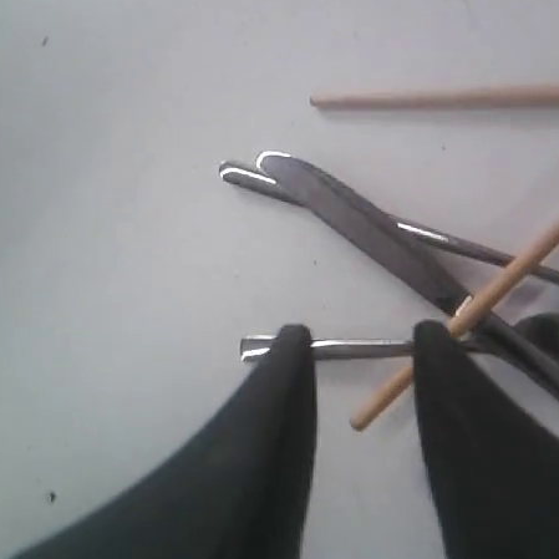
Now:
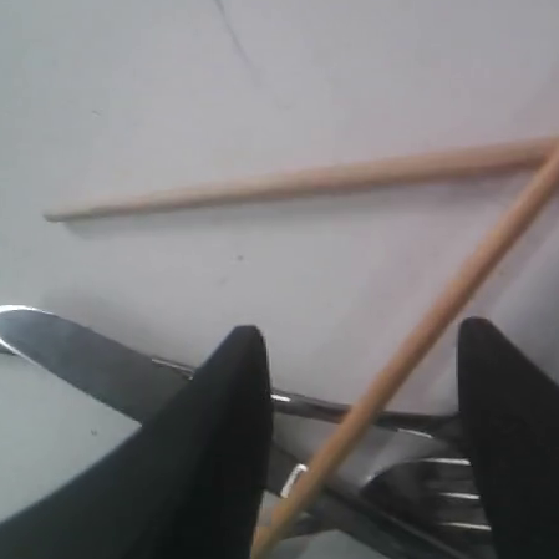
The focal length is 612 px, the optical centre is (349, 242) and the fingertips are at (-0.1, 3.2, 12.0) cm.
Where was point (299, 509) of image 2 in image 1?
[465, 327]
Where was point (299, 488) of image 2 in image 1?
[467, 311]
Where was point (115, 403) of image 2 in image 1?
[344, 234]
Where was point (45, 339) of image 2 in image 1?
[298, 179]
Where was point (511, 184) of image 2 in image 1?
out of view
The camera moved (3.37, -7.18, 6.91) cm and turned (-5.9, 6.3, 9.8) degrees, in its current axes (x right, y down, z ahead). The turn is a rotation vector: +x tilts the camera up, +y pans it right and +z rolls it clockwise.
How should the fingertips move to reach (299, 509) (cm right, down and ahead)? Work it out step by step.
In image 1: (465, 327)
Lens distortion: small
With the camera's turn undone = (465, 327) rotated by (5.9, -6.3, -9.8) degrees = (403, 248)
Parallax in y = 248 - 509 = -261 px
Pixels from centre = 248 - 242 = 6 px
Depth = (focal length * move down - pixels from centre * move ahead) / parallax = (612 * (-7.18) - 6 * 6.91) / (-261) = (-4394.16 - 41.46) / (-261) = -4435.62 / (-261) = 17.0 cm
Right of the camera = (x - centre x) * depth / focal length = (299 - 349) * 17.0 / 612 = -1.4 cm
Down from the camera = (y - centre y) * depth / focal length = (509 - 242) * 17.0 / 612 = 7.4 cm
From the fingertips = (right, down, depth) - fingertips = (-1.4, 7.4, 17.0) - (-0.1, 3.2, 12.0) = (-1.3, 4.2, 5.0) cm
Between the fingers? no
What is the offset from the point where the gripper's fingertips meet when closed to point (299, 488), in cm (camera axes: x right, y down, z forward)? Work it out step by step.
In image 1: (467, 311)
Lens distortion: small
With the camera's turn undone = (467, 311) rotated by (5.9, -6.3, -9.8) degrees = (403, 232)
Parallax in y = 232 - 488 = -256 px
Pixels from centre = 232 - 242 = -10 px
Depth = (focal length * move down - pixels from centre * move ahead) / parallax = (612 * (-7.18) - (-10) * 6.91) / (-256) = (-4394.16 - (-69.1)) / (-256) = -4325.06 / (-256) = 16.9 cm
Right of the camera = (x - centre x) * depth / focal length = (299 - 349) * 16.9 / 612 = -1.4 cm
Down from the camera = (y - centre y) * depth / focal length = (488 - 242) * 16.9 / 612 = 6.8 cm
From the fingertips = (right, down, depth) - fingertips = (-1.4, 6.8, 16.9) - (-0.1, 3.2, 12.0) = (-1.3, 3.6, 4.9) cm
Between the fingers? no
